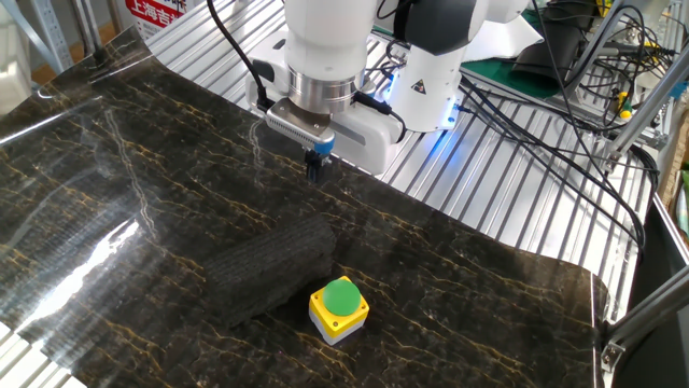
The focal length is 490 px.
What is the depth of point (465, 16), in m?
0.465
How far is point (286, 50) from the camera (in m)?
0.498
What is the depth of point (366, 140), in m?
0.545
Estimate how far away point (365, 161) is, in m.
0.570
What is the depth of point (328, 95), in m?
0.504
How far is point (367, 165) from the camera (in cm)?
57.3
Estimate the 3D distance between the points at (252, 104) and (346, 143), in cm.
13.8
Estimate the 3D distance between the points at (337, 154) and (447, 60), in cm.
50.1
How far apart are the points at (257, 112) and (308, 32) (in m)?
0.194
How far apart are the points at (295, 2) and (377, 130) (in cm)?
16.2
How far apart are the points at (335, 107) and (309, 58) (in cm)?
6.5
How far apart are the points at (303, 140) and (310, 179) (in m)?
0.072
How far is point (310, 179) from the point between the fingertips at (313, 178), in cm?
1.1
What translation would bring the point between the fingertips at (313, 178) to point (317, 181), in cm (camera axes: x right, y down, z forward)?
0.5, 0.5, -1.2
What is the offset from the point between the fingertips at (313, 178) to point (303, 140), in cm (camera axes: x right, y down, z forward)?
-1.0, -4.6, -6.4
